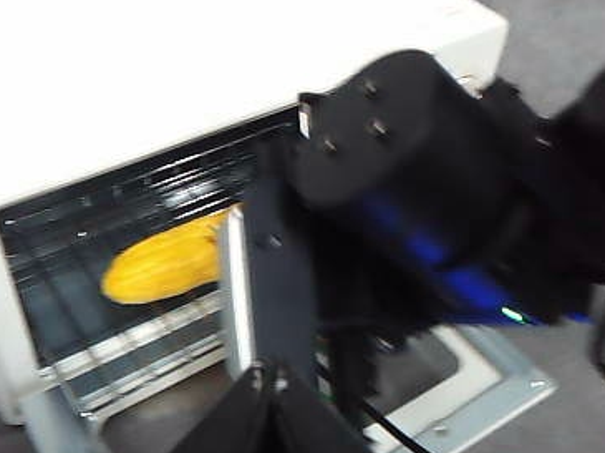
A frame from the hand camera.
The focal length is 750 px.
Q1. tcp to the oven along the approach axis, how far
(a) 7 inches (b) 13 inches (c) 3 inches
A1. b

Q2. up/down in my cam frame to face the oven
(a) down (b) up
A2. b

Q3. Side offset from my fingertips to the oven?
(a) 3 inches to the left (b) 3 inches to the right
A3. a

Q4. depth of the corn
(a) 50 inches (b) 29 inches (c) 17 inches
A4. c

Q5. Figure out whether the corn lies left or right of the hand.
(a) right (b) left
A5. b

